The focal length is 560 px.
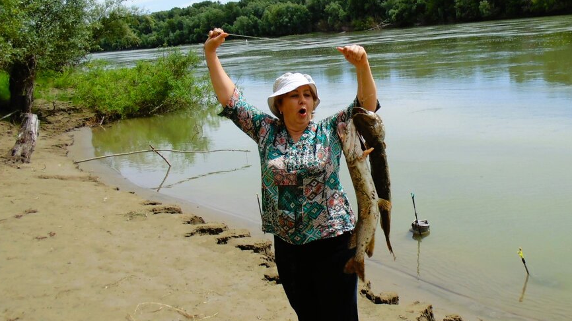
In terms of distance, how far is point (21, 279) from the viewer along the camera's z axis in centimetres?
547

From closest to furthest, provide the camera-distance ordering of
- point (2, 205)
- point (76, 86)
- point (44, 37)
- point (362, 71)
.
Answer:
point (362, 71) → point (2, 205) → point (44, 37) → point (76, 86)

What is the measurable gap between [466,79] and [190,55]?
1015 cm

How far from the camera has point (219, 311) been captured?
15.8 feet

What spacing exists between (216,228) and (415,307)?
10.5ft

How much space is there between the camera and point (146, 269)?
5857 millimetres

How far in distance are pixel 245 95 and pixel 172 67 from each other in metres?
2.94

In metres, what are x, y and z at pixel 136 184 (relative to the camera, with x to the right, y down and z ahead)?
(-2.91, 0.47, 11.16)

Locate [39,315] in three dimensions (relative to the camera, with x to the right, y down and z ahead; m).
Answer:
(-1.97, 1.24, 4.69)

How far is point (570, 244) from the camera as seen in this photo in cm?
643

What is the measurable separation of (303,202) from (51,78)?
20.1 metres

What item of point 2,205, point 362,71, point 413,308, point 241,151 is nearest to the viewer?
point 362,71

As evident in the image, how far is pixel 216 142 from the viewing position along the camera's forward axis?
48.7ft

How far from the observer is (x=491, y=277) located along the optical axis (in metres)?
5.85

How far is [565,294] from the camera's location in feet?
17.7

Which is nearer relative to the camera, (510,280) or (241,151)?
(510,280)

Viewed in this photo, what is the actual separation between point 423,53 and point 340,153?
101ft

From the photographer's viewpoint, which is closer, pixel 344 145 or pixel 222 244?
pixel 344 145

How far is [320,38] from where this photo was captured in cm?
6594

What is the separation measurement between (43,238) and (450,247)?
4805 mm

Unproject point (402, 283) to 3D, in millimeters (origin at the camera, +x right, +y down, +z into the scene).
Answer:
(1241, 1304, 5896)

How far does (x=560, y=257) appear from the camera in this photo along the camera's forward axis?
20.2 feet

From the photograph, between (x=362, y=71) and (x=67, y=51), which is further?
(x=67, y=51)
